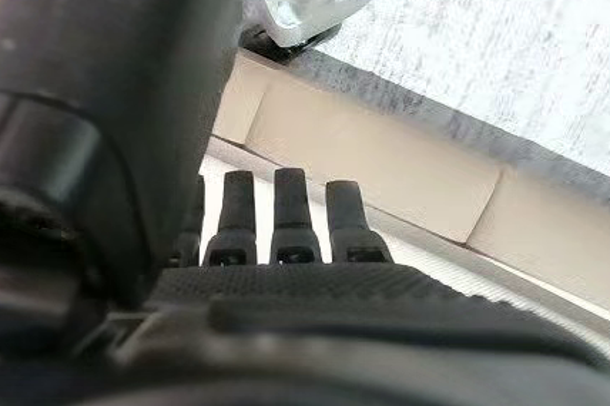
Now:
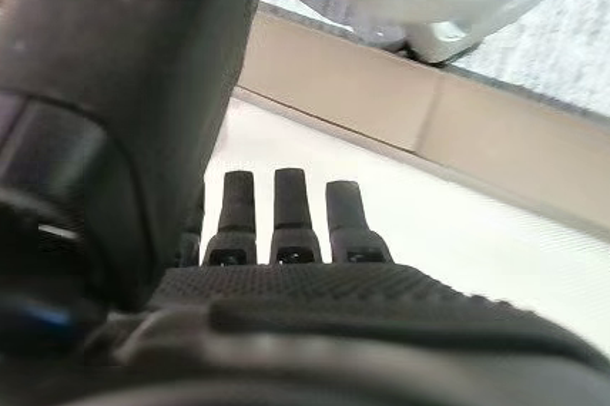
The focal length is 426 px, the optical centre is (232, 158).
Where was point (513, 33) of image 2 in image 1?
[367, 20]
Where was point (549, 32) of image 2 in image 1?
[398, 22]
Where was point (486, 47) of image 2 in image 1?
[345, 32]
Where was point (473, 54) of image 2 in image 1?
[335, 38]
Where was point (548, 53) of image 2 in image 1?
[394, 43]
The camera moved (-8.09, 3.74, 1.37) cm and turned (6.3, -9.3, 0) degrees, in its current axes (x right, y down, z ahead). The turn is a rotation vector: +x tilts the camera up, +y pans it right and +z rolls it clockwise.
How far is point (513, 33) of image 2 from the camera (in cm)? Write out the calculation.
Same point in image 1: (367, 20)
Lens distortion: small
With the camera's turn undone = (367, 20) rotated by (-6.3, 9.3, 0) degrees = (443, 63)
Disparity in x = 443 - 513 = -70 px
Pixels from centre = 443 - 232 = 211 px
Depth = (focal length * move right - pixels from centre * move ahead) / disparity = (426 * (-8.09) - 211 * 1.37) / (-70) = (-3446.34 - 289.07) / (-70) = -3735.41 / (-70) = 53.4 cm
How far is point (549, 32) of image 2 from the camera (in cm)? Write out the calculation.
Same point in image 1: (398, 22)
Lens distortion: small
With the camera's turn undone = (398, 22) rotated by (-6.3, 9.3, 0) degrees = (477, 63)
Disparity in x = 477 - 549 = -72 px
Pixels from centre = 477 - 232 = 245 px
Depth = (focal length * move right - pixels from centre * move ahead) / disparity = (426 * (-8.09) - 245 * 1.37) / (-72) = (-3446.34 - 335.65) / (-72) = -3781.99 / (-72) = 52.5 cm
